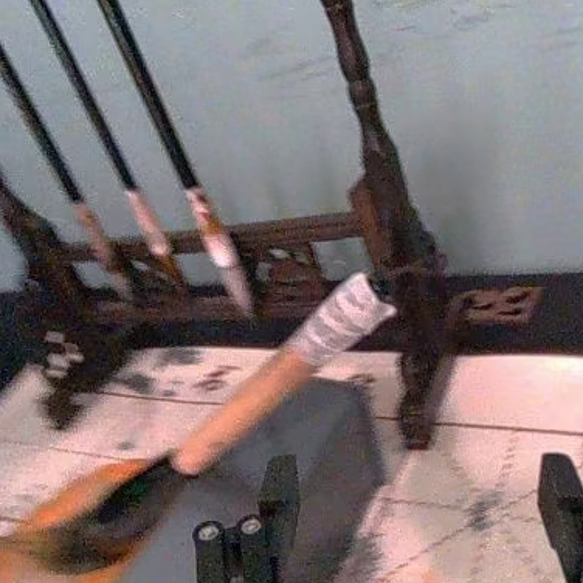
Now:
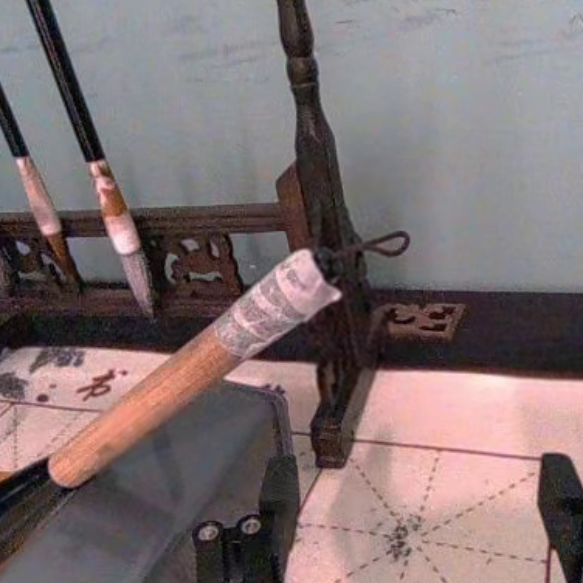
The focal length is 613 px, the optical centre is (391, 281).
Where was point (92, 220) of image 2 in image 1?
[194, 239]
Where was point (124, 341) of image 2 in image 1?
[232, 341]
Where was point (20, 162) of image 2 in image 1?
[131, 194]
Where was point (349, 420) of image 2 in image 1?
[431, 405]
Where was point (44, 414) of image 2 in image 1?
[170, 408]
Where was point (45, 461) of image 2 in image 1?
[170, 453]
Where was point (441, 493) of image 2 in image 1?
[519, 470]
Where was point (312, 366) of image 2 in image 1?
[397, 355]
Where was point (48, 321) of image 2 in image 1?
[167, 326]
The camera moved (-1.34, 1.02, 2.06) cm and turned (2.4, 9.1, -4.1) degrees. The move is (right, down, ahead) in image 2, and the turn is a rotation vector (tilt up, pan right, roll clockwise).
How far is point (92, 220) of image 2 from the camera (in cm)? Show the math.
Match in image 1: (194, 239)
Lens distortion: small
Corrected for the turn = (194, 239) rotated by (-2.4, -9.1, 4.1) degrees = (83, 244)
Shift in y = 244 − 220 = 24 px
Pixels from centre = 244 − 281 = -37 px
Depth = (focal length × move down − pixels from centre × move ahead) ÷ shift = (613 × 1.02 − (-37) × 2.06) ÷ 24 = (625.26 − (-76.22)) ÷ 24 = 701.48 ÷ 24 = 29.2 cm
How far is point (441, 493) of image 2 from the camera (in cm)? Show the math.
Match in image 1: (519, 470)
Lens distortion: small
Corrected for the turn = (519, 470) rotated by (-2.4, -9.1, 4.1) degrees = (406, 500)
Shift in x = 406 − 441 = -35 px
Pixels from centre = 406 − 391 = 15 px
Depth = (focal length × move right − pixels from centre × move ahead) ÷ shift = (613 × (-1.34) − 15 × 2.06) ÷ (-35) = (-821.42 − 30.9) ÷ (-35) = -852.32 ÷ (-35) = 24.4 cm
